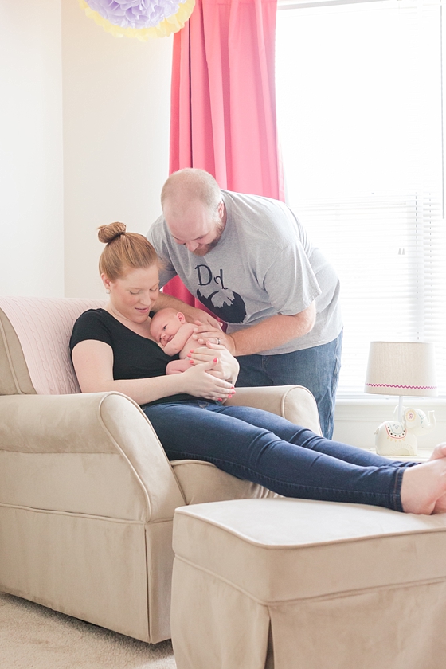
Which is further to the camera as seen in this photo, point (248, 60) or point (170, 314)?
point (248, 60)

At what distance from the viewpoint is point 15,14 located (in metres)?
2.61

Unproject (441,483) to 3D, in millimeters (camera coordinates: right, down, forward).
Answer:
(452, 307, 1392)

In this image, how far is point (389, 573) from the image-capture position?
1.28 metres

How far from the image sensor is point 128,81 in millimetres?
3134

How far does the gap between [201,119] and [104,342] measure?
1.37 meters

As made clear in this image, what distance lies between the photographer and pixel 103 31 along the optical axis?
3.15m

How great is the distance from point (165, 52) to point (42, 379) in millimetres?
1830

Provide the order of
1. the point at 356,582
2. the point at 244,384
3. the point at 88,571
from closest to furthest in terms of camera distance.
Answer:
the point at 356,582 < the point at 88,571 < the point at 244,384

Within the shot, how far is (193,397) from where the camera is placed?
2.06 meters

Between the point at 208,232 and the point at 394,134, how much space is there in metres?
1.33

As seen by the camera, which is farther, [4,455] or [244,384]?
[244,384]

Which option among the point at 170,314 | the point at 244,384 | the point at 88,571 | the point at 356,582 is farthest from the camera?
the point at 244,384

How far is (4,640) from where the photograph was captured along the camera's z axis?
1754 mm

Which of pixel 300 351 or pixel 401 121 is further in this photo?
pixel 401 121

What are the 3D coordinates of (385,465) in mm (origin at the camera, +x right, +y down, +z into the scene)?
(379, 306, 1575)

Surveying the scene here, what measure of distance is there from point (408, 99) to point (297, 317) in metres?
1.36

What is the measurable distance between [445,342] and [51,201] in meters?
1.89

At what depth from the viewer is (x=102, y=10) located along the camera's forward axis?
93.4 inches

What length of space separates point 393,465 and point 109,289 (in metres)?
1.06

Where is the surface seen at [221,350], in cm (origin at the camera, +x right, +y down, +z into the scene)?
(-1, 5, 216)

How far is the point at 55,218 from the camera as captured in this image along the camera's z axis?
301 centimetres

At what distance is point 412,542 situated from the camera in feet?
4.25
